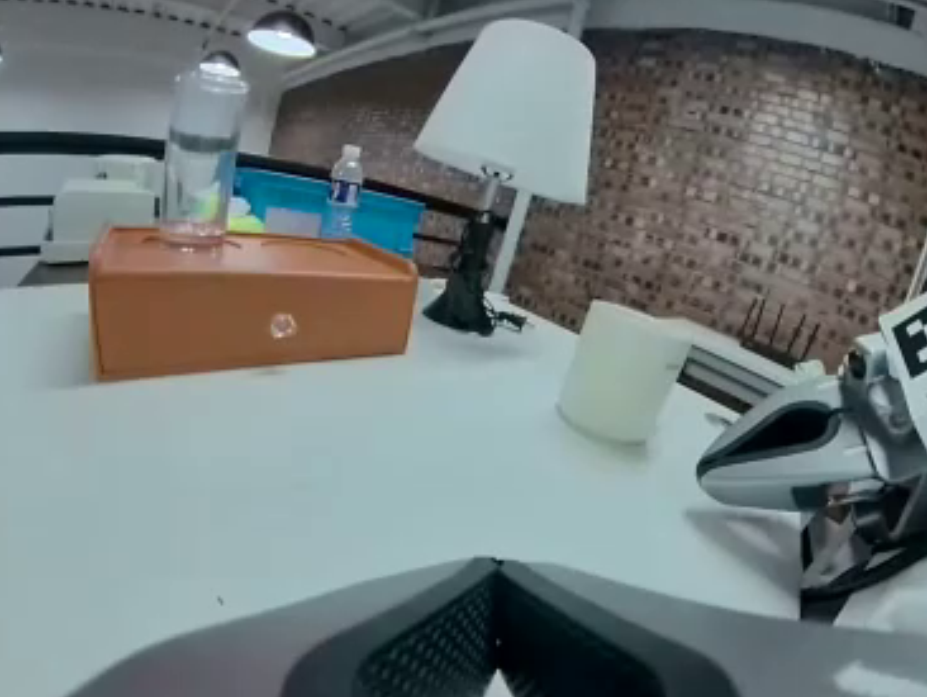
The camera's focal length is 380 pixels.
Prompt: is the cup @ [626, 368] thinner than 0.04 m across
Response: no

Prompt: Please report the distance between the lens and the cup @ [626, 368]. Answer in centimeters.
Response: about 27.6 cm

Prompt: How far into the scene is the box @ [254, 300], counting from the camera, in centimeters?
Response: about 23.3 cm

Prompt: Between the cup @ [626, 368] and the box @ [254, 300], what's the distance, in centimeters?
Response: about 27.0 cm

